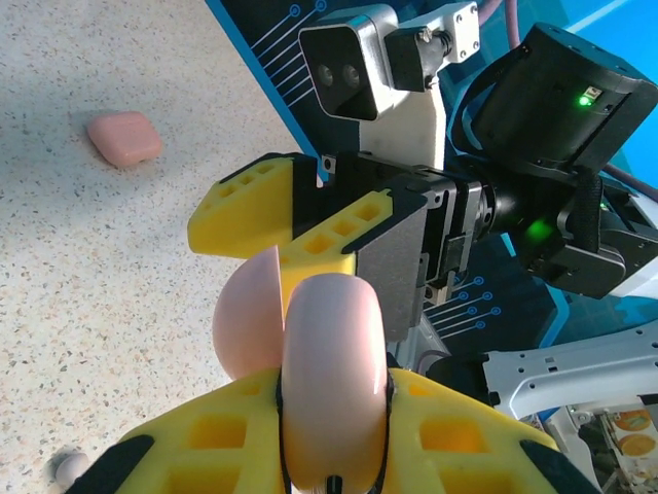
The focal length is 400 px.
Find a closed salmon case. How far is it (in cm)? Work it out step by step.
Location: (124, 137)
Endpoints: (115, 111), (133, 164)
Size in pixels = sqrt((133 - 115)**2 + (164 - 111)**2) = 56 px
Real size ~ 4.6 cm
Distance from the camera = focal length * real size / size in pixels = 400 * 4.6 / 56 = 32.9 cm
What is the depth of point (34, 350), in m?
0.234
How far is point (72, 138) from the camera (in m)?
0.312
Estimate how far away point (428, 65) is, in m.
0.158
